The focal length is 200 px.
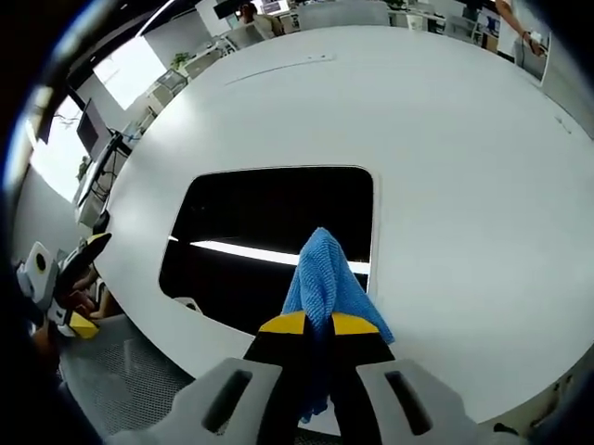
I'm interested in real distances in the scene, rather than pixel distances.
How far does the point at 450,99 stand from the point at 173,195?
45.1 cm

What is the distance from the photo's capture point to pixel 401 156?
0.556 feet

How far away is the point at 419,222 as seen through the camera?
0.139 meters

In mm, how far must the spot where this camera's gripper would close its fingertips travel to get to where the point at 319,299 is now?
34

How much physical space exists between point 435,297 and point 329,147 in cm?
17.2

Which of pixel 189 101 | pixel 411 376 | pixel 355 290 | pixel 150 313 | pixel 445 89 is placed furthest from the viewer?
pixel 189 101

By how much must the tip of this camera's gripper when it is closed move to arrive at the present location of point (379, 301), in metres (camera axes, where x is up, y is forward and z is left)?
(0.001, -0.003, -0.039)

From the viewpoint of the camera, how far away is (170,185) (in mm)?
253

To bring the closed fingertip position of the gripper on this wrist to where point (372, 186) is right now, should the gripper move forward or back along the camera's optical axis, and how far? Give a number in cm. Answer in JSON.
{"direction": "forward", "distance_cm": 3.1}

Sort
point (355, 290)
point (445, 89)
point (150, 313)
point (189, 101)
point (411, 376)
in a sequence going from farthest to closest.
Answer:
point (189, 101)
point (445, 89)
point (150, 313)
point (355, 290)
point (411, 376)

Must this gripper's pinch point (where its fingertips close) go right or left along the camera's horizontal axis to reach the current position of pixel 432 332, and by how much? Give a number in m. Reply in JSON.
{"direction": "right", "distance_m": 0.079}

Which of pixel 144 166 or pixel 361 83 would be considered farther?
pixel 144 166

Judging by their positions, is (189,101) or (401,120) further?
(189,101)

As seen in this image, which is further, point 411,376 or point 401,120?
point 401,120

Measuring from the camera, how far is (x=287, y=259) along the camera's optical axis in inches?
5.97

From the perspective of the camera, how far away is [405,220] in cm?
14.4

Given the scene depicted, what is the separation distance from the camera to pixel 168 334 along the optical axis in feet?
0.498

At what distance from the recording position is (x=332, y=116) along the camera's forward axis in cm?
21.8

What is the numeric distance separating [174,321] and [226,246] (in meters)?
0.111

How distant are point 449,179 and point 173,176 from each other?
380mm

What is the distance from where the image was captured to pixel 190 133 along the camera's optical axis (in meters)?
0.316

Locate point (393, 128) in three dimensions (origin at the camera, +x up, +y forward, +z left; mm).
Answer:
(111, 188, -97)

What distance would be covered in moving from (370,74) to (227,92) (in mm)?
331

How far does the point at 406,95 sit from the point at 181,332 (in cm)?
41.1

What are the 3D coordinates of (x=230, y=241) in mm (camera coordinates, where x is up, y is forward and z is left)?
(-15, 173, 72)

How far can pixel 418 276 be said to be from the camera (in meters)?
0.124

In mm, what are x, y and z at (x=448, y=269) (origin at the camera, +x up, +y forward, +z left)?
(-33, 118, -108)
